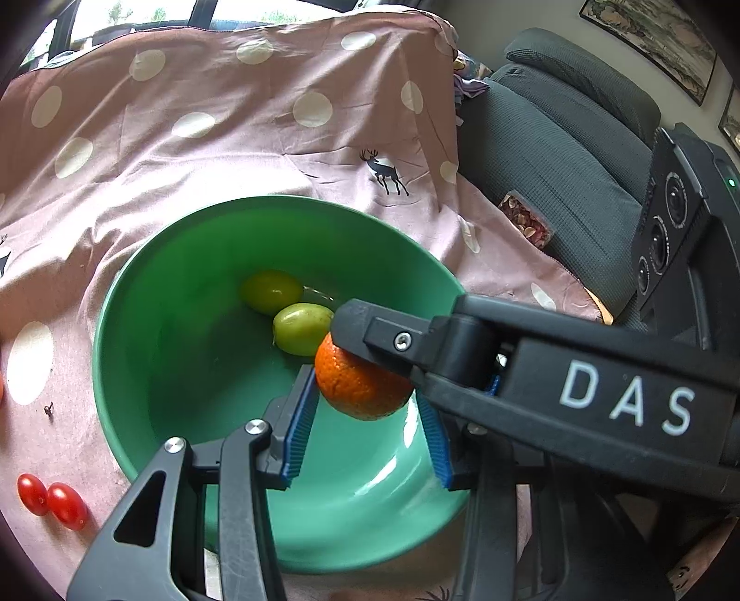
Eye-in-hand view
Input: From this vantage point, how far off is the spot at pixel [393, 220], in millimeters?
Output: 364
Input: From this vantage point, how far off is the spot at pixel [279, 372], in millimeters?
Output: 176
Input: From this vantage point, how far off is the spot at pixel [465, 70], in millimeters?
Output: 503
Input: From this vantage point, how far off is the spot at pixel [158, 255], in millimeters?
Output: 118
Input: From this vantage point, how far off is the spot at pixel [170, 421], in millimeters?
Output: 115
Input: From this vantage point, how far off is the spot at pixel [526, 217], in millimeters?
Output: 464
